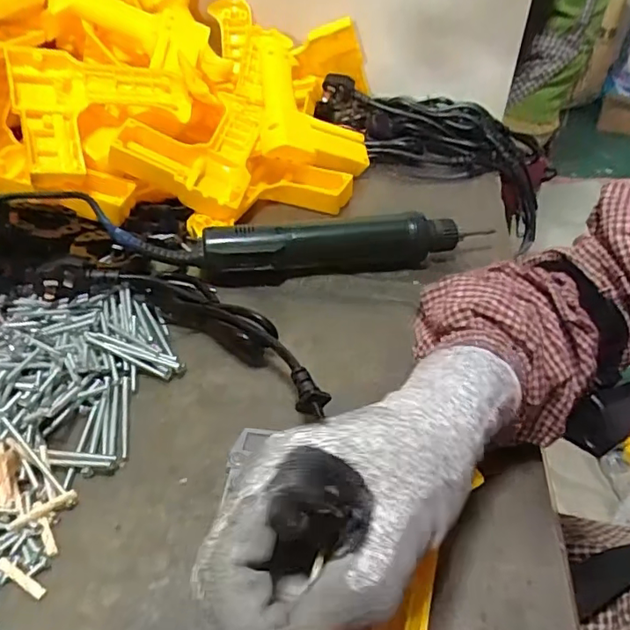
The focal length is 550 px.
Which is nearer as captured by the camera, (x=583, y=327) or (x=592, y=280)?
(x=583, y=327)

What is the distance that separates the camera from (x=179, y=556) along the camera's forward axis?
0.275 m

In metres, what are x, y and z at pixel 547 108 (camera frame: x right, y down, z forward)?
(0.483, -0.428, 1.139)

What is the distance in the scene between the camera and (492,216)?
2.171 ft

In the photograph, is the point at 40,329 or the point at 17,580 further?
the point at 40,329

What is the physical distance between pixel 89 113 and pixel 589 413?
0.473 meters

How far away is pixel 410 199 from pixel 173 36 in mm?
312

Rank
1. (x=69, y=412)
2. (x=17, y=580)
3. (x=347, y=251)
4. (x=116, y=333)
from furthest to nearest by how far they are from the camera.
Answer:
(x=347, y=251)
(x=116, y=333)
(x=69, y=412)
(x=17, y=580)

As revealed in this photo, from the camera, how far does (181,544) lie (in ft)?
0.921

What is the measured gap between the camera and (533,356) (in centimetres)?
27.2

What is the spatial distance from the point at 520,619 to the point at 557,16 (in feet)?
3.589

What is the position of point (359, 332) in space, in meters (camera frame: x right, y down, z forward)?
(0.033, 0.013, 0.404)

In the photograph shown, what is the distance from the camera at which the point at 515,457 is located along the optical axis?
1.049ft

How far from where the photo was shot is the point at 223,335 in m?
0.381

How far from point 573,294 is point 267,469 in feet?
0.703

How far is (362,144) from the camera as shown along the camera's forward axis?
58.7cm

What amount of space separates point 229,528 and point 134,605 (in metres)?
0.119

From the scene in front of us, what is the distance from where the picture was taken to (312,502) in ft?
0.611

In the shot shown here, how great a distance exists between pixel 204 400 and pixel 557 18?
1.045 meters

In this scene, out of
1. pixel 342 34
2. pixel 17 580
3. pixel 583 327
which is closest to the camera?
pixel 17 580

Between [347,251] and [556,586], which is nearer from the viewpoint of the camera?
[556,586]

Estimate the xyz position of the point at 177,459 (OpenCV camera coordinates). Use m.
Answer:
(-0.081, 0.085, 0.321)

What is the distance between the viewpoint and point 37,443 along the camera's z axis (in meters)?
0.317
